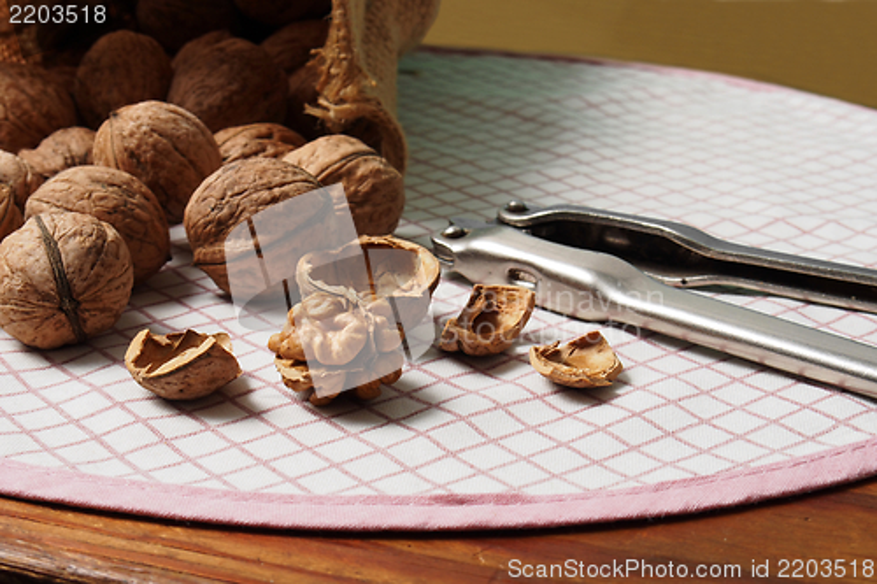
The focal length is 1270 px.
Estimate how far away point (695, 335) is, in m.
0.35
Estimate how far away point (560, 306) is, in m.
0.38
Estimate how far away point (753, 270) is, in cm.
38.1
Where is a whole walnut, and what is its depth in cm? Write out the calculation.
Pixel: (113, 211)
Edges: (53, 178), (169, 244)
Size in pixels = √((169 − 53)² + (244 − 178)²) = 133 px
Physical size ≈ 4.1 cm
Distance from the camera = focal length × physical size / size in pixels = 1270 × 4.1 / 133 = 39.2 cm
